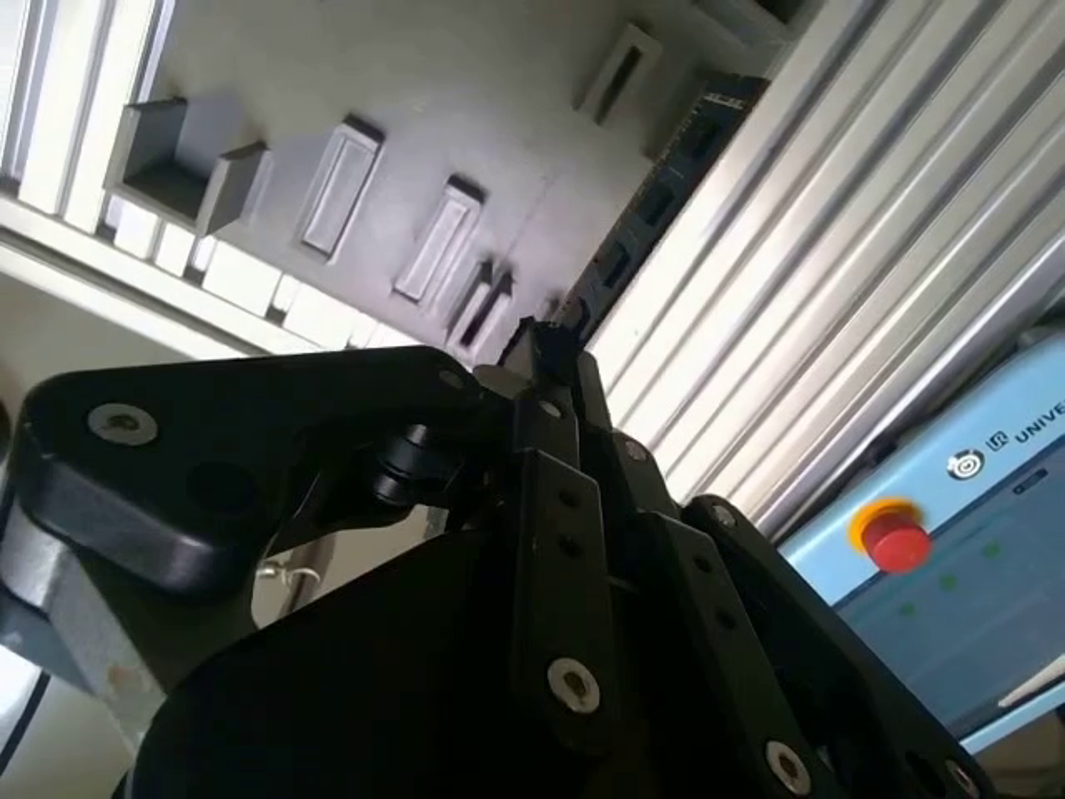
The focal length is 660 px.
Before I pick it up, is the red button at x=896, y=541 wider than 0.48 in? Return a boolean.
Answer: true
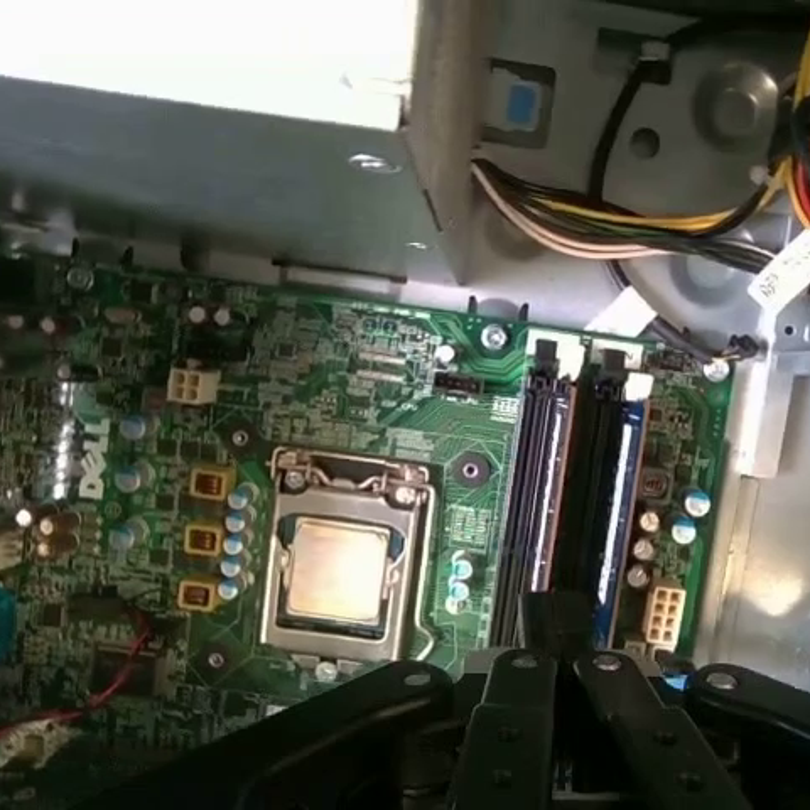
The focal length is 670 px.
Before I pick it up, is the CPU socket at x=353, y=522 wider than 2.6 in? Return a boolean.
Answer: false
